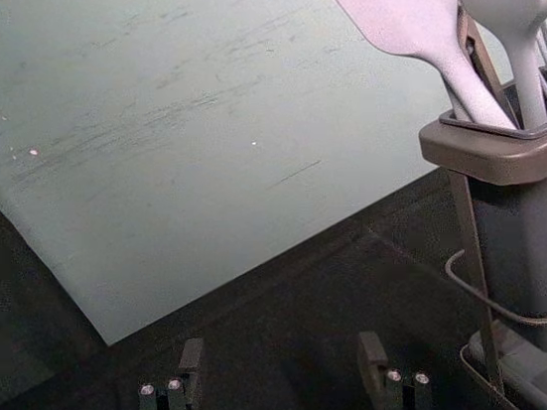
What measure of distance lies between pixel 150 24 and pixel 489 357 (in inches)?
23.46

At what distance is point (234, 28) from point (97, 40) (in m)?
0.211

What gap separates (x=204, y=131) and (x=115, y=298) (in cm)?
32.5

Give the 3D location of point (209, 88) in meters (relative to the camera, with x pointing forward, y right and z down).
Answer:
(0.638, -0.105, -0.192)

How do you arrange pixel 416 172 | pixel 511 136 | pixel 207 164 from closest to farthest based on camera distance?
pixel 511 136, pixel 207 164, pixel 416 172

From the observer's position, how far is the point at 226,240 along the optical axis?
0.719 meters

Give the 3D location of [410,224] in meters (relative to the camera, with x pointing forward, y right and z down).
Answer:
(0.458, 0.159, 0.023)

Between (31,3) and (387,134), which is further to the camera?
(387,134)

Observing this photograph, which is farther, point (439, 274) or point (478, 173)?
point (439, 274)

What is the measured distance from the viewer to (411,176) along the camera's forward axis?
833 millimetres

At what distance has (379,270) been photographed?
0.413 m

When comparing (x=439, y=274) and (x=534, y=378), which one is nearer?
(x=534, y=378)

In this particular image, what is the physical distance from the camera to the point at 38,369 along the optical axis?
1.823 ft

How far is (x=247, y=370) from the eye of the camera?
14.06 inches

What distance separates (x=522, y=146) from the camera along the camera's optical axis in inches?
7.23

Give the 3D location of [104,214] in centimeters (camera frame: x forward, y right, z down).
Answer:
(62.9, -27.4, 1.6)

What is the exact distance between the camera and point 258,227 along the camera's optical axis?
735mm

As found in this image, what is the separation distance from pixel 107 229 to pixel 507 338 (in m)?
0.567

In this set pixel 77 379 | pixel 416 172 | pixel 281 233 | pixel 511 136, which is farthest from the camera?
pixel 416 172

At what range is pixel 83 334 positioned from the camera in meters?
0.615

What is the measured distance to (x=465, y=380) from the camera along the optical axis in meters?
0.302

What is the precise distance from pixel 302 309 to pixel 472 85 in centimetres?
27.2

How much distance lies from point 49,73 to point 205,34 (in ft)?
0.790
